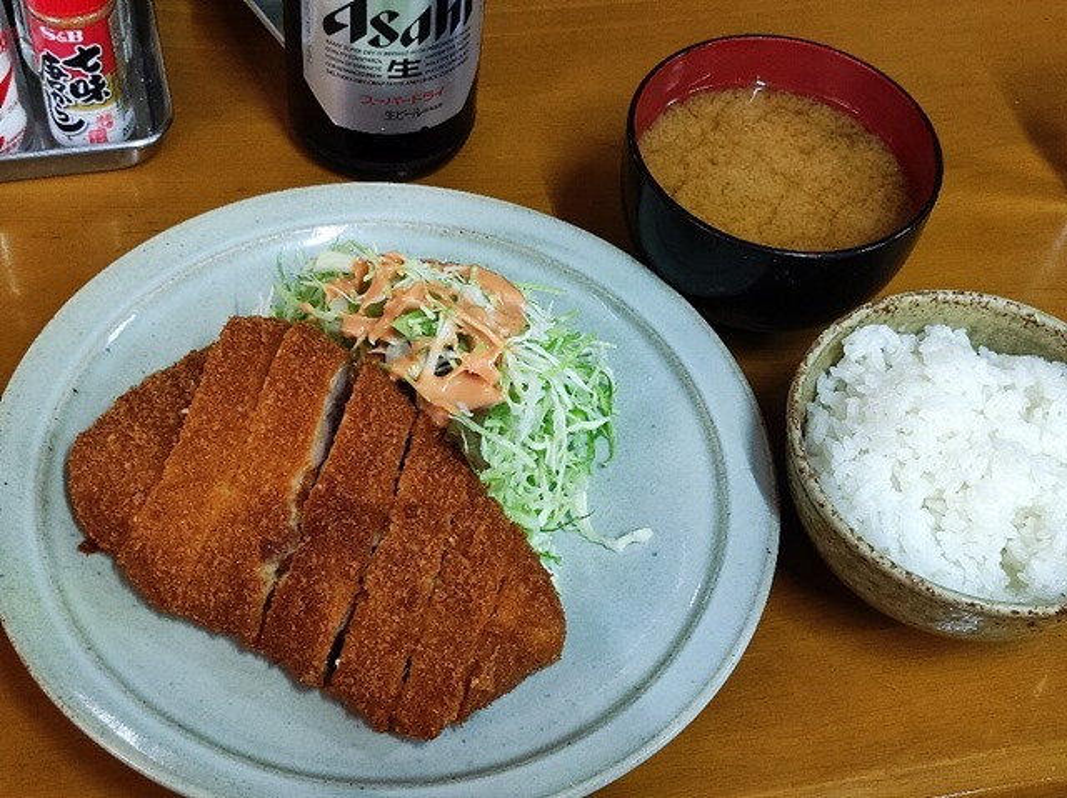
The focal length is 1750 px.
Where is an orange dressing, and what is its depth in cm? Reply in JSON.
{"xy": [452, 339], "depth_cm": 61.2}
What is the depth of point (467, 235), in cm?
66.8
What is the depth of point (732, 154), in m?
0.677
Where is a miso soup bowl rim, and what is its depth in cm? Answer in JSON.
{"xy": [764, 247], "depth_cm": 61.6}
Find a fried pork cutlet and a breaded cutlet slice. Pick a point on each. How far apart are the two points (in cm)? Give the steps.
Fried pork cutlet: pixel (325, 538), depth ≈ 56.1 cm
Breaded cutlet slice: pixel (269, 483), depth ≈ 56.8 cm
Gap across the image ≈ 2.6 cm
Depth gap = 56.8 − 56.1 = 0.7 cm
Total distance = √(gap across the image² + depth gap²) = √(2.6² + 0.7²) = 2.7 cm
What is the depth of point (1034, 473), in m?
0.590
